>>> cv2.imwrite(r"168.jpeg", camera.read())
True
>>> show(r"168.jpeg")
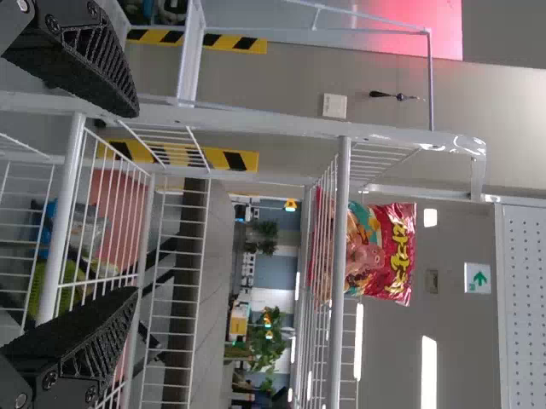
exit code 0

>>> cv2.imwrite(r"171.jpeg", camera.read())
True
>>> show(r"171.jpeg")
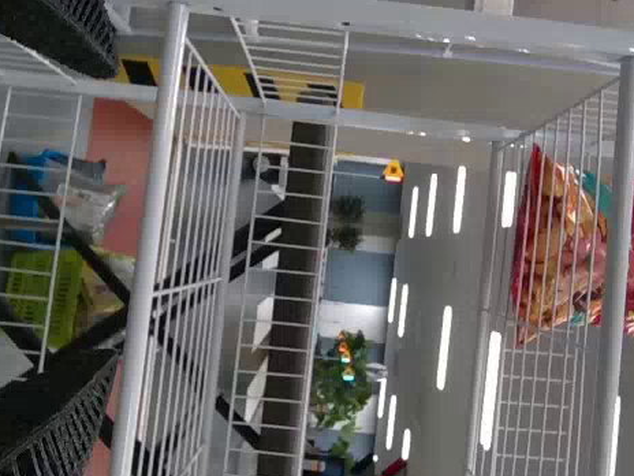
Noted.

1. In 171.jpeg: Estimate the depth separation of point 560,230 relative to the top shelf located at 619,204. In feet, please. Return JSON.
{"result_ft": 0.5}
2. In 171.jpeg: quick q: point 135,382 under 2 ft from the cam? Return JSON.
{"result": true}
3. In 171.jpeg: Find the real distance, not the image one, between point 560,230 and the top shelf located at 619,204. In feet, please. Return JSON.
{"result_ft": 0.5}
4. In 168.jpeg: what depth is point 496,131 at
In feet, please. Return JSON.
{"result_ft": 5.6}
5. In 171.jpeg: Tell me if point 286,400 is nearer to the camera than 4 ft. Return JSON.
{"result": true}
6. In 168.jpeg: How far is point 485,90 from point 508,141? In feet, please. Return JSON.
{"result_ft": 1.0}
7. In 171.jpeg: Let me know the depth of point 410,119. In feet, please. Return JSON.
{"result_ft": 1.8}
